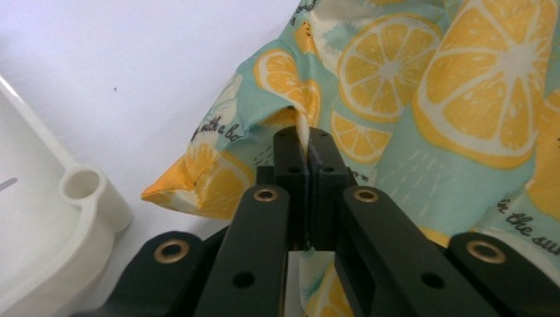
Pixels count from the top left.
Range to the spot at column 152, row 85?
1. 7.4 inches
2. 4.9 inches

1

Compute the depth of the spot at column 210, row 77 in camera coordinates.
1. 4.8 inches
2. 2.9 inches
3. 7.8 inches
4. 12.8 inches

3

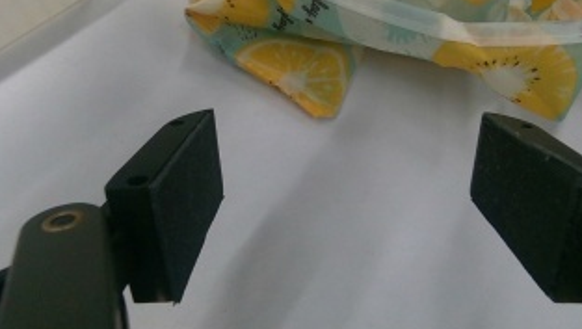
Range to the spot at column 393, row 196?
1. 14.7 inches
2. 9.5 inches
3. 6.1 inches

3

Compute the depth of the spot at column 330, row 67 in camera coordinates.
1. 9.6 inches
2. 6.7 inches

2

